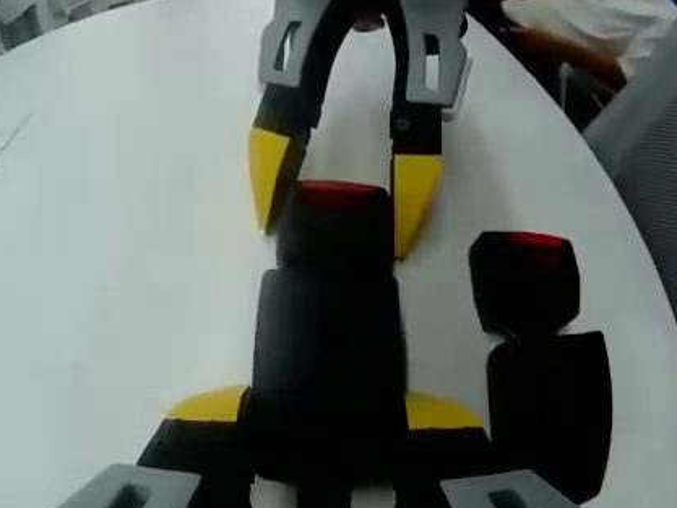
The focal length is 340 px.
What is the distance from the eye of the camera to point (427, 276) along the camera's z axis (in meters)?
0.162

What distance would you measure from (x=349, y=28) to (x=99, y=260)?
0.618 ft

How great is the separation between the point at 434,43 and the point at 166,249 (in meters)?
0.167

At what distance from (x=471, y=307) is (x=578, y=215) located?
122 mm

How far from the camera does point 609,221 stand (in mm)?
194

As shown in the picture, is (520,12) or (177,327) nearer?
(177,327)

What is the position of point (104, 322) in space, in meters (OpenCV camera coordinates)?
(-0.111, 0.035, 0.134)

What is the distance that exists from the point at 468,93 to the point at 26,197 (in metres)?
0.378

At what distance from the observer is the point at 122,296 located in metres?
0.143

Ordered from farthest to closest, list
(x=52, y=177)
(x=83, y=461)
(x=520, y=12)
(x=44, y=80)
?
(x=520, y=12) → (x=44, y=80) → (x=52, y=177) → (x=83, y=461)

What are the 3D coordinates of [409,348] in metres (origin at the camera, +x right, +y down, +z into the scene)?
(0.031, 0.040, 0.142)

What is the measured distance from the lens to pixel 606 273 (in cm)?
16.8

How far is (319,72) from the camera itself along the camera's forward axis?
0.154m

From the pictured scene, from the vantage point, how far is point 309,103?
0.499ft

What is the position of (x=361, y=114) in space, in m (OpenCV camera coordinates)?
(0.017, -0.101, 0.234)

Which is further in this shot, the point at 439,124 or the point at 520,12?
the point at 520,12

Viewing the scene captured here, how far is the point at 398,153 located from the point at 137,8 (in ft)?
2.236

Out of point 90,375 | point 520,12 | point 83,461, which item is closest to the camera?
point 83,461

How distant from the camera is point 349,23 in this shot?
0.521 feet

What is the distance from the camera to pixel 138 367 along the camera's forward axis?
12.6 centimetres

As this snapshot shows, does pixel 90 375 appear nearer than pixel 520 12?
Yes

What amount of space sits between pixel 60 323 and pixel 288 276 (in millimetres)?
125

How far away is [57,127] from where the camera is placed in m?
0.222
